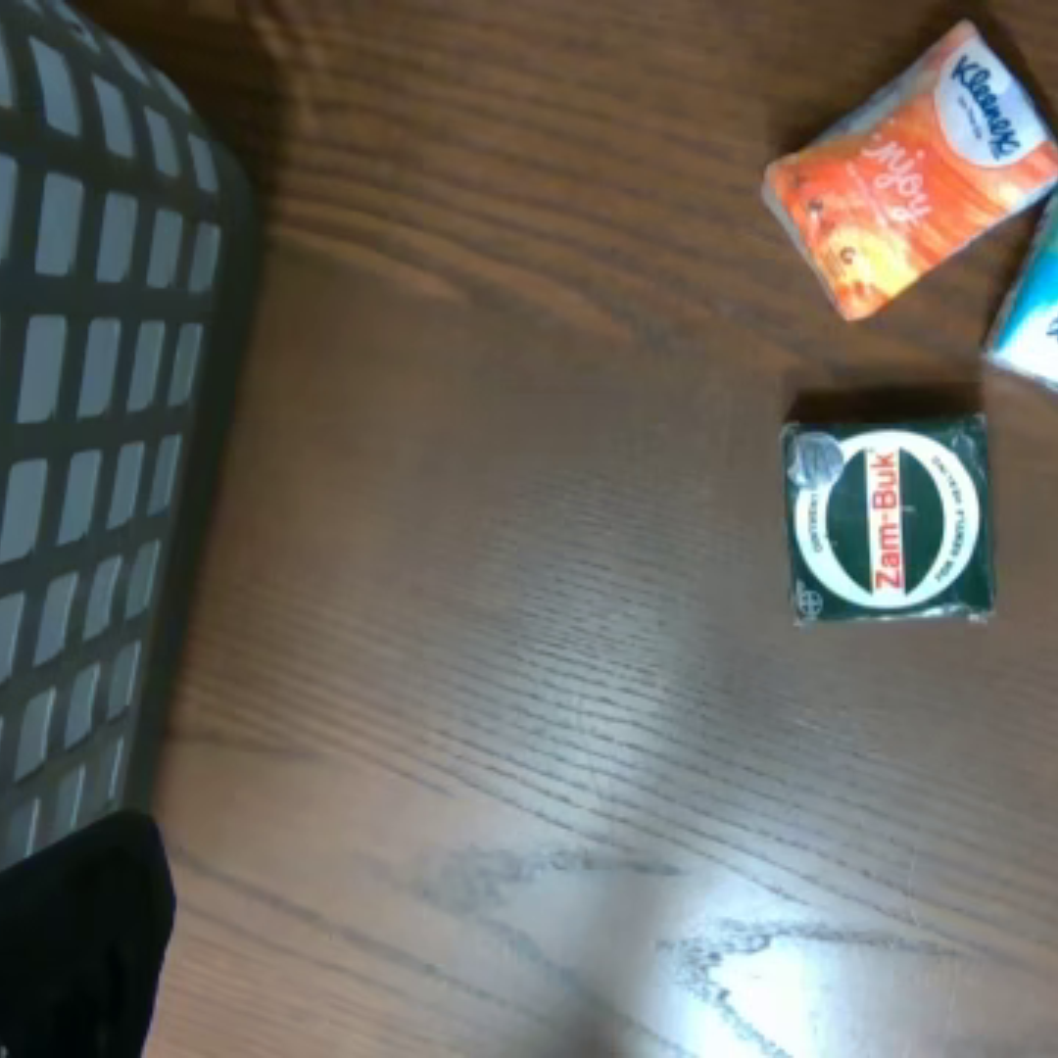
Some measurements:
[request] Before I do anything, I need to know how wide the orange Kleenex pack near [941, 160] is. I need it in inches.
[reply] around 2.0 in
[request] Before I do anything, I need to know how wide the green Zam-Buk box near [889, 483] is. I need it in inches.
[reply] around 2.4 in
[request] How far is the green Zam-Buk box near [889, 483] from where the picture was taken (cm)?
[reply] around 29.3 cm
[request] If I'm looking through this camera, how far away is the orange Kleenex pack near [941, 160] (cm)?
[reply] around 26.8 cm
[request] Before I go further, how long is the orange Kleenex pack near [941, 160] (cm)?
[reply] around 7.4 cm
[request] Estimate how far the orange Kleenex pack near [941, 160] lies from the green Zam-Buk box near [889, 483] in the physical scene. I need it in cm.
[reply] around 9.4 cm
